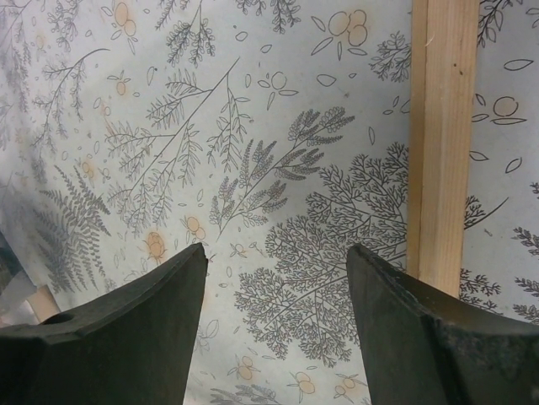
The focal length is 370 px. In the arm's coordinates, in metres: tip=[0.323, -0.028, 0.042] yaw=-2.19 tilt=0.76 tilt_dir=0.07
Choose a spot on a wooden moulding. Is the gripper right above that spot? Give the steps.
Wooden moulding: at (444, 27)
Where the gripper would land: (318, 221)
Offset right in the picture ≈ 0.049 m
Offset up in the picture ≈ 0.084 m
Picture right, in the arm's axes = (cos(yaw), sin(yaw)) = (cos(-2.19), sin(-2.19)) = (-0.580, -0.814)
Picture up, in the arm's axes = (-sin(yaw), cos(yaw)) = (0.814, -0.580)
Move = offset right × picture right + offset up × picture up = 0.049 × (-0.580, -0.814) + 0.084 × (0.814, -0.580) = (0.040, -0.089) m
New position = tip + move = (0.323, -0.028) + (0.040, -0.089) = (0.363, -0.117) m
Length of the move = √(0.040² + (-0.089)²) = 0.098 m
Lined up (within 0.02 m)? 0.098 ≥ 0.02, so no
